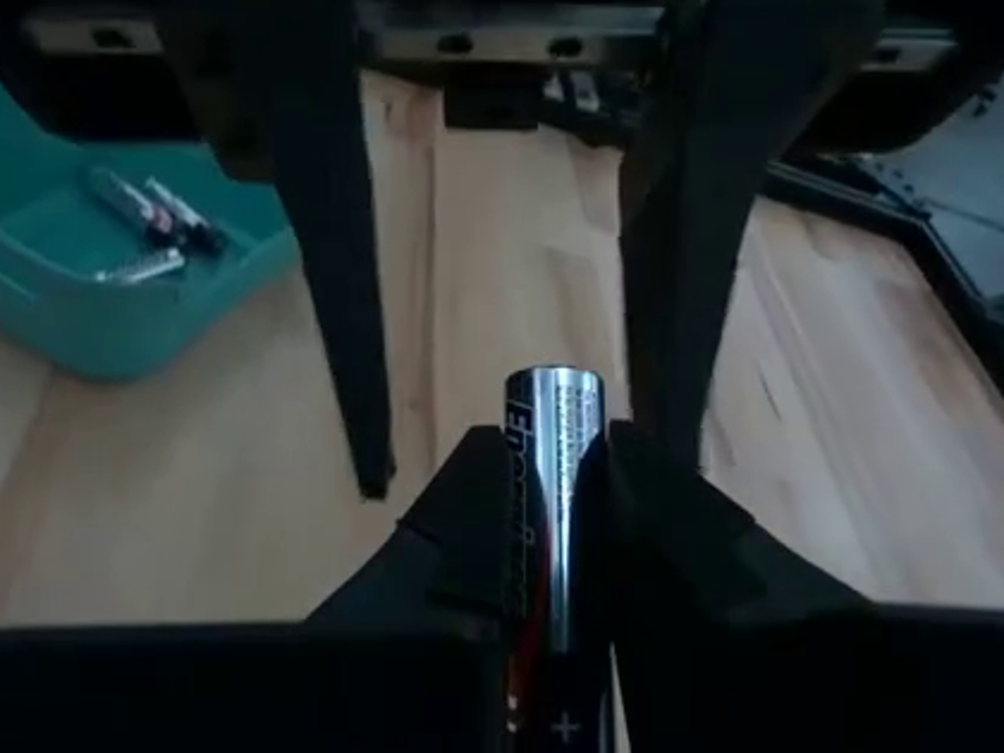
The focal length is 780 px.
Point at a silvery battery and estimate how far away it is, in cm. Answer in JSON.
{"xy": [553, 395], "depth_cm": 10.4}
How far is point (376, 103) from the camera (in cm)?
45.4
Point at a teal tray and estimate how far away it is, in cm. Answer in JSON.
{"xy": [22, 261], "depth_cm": 22.7}
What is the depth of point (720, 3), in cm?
11.3
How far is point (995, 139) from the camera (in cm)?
382.4
